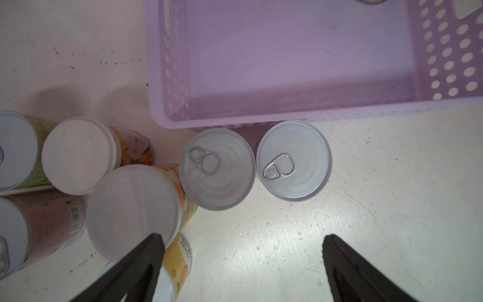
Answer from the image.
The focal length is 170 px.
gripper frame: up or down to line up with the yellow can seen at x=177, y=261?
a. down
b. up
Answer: a.
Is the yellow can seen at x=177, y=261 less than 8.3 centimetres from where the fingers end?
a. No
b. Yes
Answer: a.
